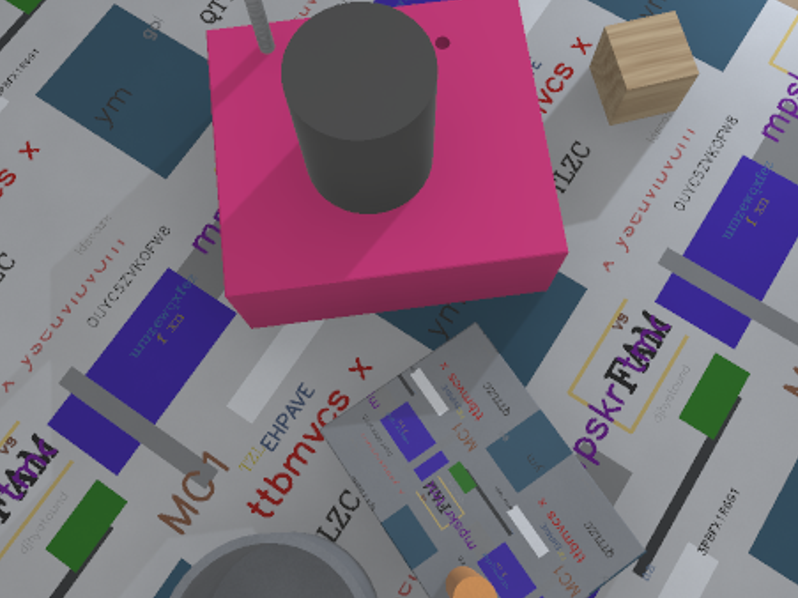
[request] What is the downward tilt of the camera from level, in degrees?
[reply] 74
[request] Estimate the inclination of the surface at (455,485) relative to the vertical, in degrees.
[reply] 90
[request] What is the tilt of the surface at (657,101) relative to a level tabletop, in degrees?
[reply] 90
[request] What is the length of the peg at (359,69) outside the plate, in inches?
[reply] 2
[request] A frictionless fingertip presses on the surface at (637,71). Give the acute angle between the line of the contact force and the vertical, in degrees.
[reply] 0
